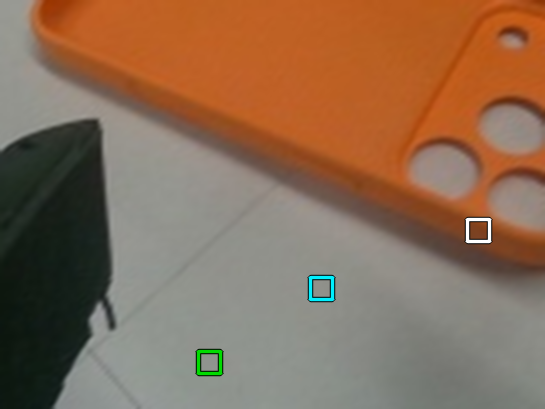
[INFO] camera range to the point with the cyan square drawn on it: 16.1 cm
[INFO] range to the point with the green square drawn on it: 15.7 cm
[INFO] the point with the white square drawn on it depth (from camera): 15.1 cm
